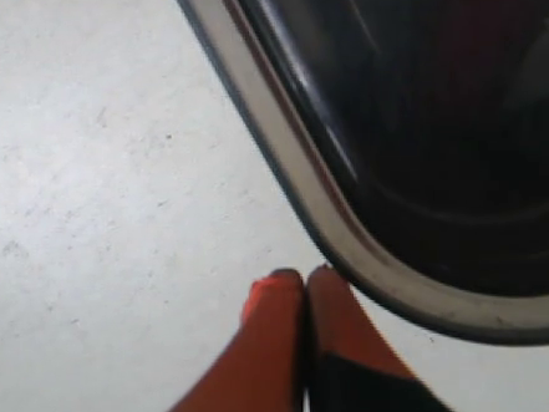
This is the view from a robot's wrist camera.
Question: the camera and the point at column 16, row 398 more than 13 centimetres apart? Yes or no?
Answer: yes

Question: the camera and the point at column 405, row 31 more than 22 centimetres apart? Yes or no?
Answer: no

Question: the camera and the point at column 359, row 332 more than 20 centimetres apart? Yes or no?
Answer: no

